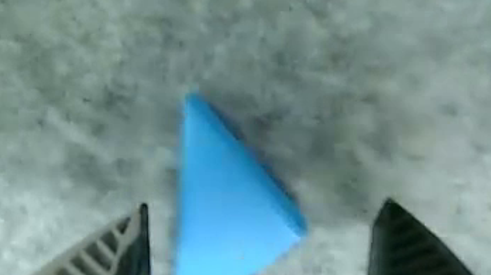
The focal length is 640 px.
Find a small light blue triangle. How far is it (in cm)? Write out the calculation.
Pixel: (222, 208)
Edges: (177, 206), (302, 215)
Span in pixels = √((302 − 177)² + (215 − 206)²) = 125 px
Actual span ≈ 2.5 cm
Distance from the camera = focal length × actual span / span in pixels = 640 × 2.5 / 125 = 12.8 cm
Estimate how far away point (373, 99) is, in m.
0.119
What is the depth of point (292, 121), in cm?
12.2
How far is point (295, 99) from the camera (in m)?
0.120
